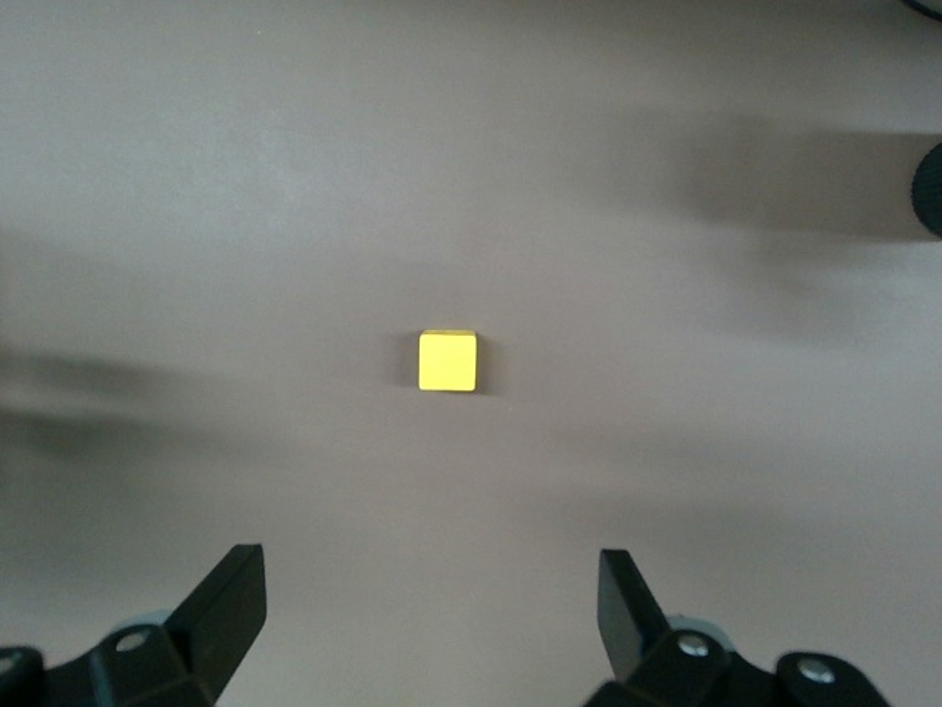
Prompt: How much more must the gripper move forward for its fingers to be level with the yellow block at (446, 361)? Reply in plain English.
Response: The gripper's remaining advance to be level with the yellow block at (446, 361) is 0.337 m.

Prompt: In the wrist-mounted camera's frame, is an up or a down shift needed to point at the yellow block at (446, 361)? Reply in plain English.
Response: From the wrist cam's viewpoint, getting the tool on the yellow block at (446, 361) means going up.

